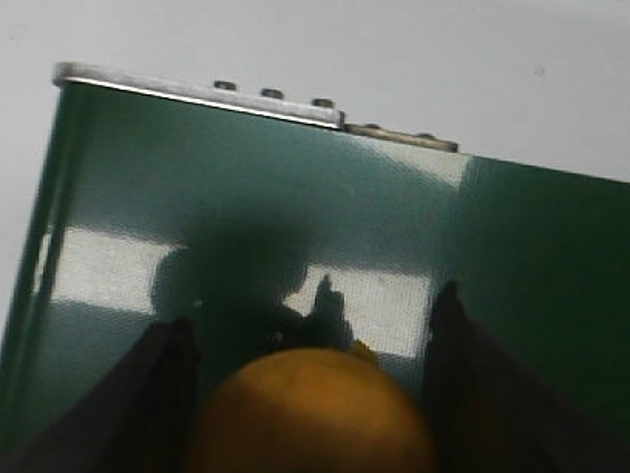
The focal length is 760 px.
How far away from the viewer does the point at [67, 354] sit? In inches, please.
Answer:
Roughly 7.9 inches from the viewpoint.
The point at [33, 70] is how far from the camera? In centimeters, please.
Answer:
About 26.7 centimeters.
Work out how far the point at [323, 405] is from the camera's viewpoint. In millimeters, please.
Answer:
The camera is 116 millimeters from the point at [323, 405].
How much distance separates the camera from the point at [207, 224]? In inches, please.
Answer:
Maybe 8.1 inches.
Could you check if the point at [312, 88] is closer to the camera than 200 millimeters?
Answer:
No.
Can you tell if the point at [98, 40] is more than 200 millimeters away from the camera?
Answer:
Yes.
